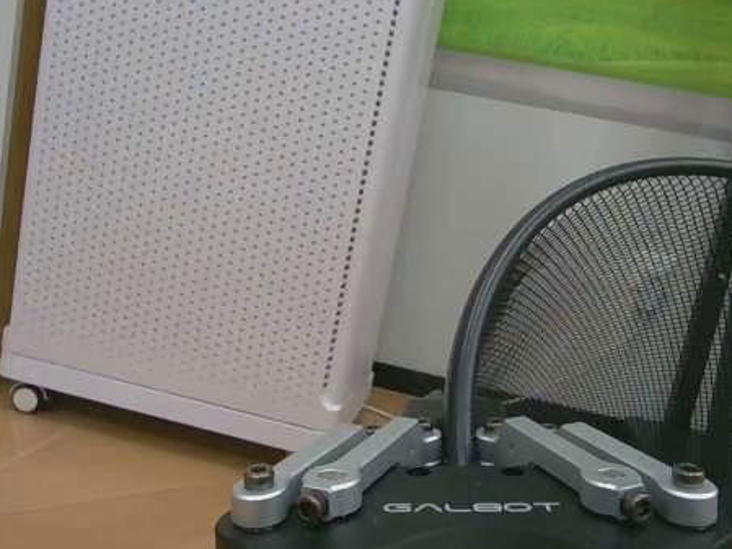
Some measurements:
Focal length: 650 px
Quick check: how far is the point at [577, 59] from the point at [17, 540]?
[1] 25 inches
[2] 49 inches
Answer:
[2]
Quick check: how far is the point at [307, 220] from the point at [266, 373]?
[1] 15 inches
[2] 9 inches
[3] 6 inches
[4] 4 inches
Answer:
[2]
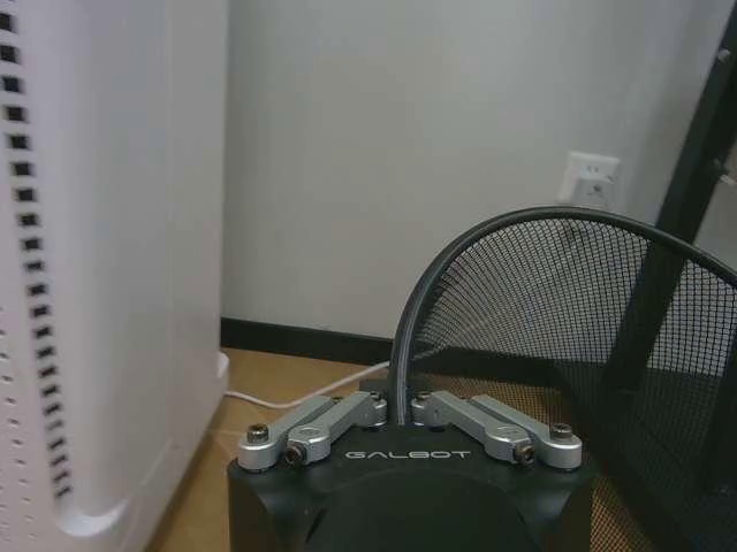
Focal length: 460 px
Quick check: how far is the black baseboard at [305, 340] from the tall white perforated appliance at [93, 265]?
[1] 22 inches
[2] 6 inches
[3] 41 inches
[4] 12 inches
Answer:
[1]
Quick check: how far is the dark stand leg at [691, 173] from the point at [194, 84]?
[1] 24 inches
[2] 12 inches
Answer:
[1]
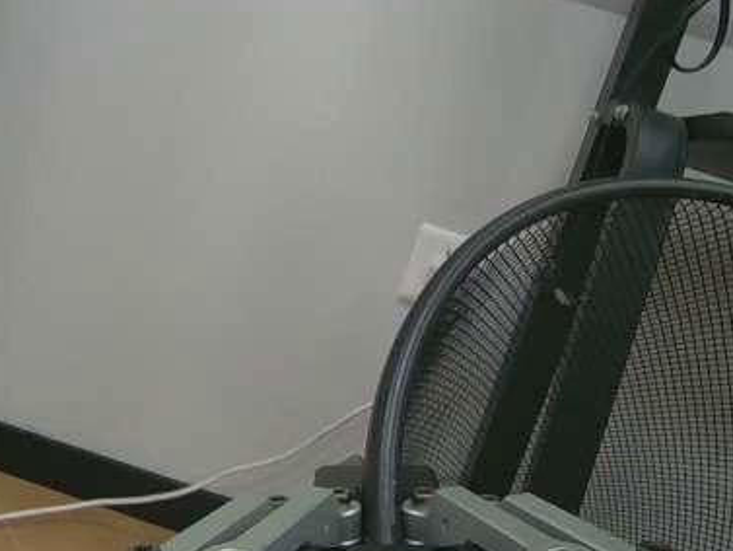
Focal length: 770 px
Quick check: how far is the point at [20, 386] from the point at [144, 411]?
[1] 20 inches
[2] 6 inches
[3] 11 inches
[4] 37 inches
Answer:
[2]
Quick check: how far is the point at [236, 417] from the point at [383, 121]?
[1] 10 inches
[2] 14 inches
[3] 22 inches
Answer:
[2]
